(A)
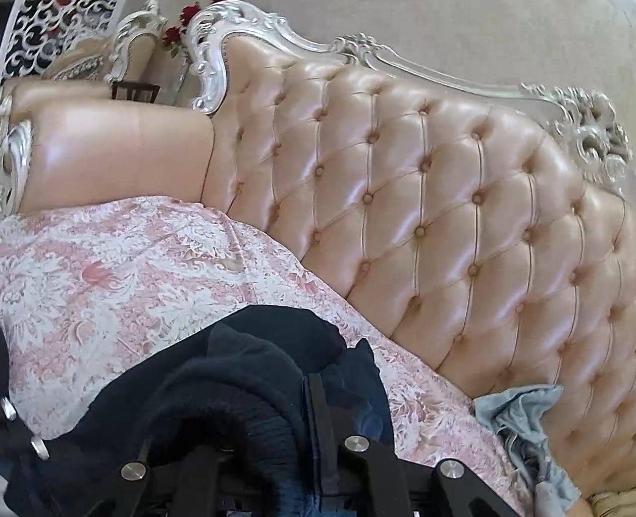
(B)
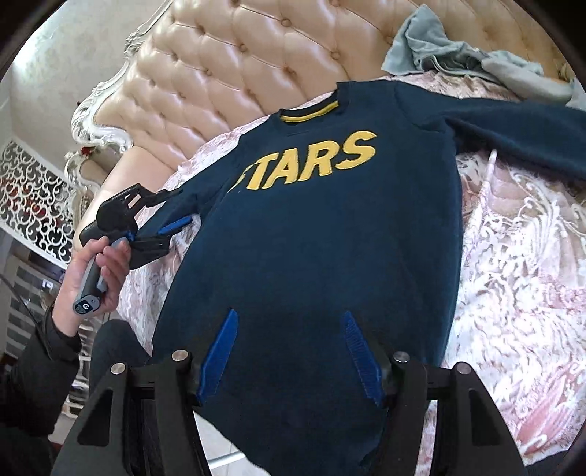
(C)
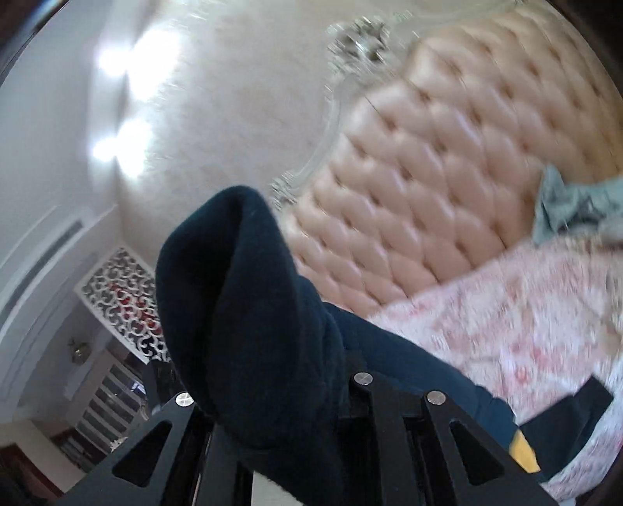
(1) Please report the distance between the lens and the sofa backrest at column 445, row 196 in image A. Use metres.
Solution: It's 0.605 meters away.
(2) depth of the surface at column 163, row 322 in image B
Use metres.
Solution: It's 0.223 meters away.
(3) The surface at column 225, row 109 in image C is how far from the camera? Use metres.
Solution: 0.979 meters from the camera.
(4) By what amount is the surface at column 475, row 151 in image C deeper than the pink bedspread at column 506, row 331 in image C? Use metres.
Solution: 0.103 meters more distance.
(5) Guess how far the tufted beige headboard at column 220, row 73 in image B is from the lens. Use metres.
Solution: The camera is 0.451 meters from the tufted beige headboard at column 220, row 73 in image B.
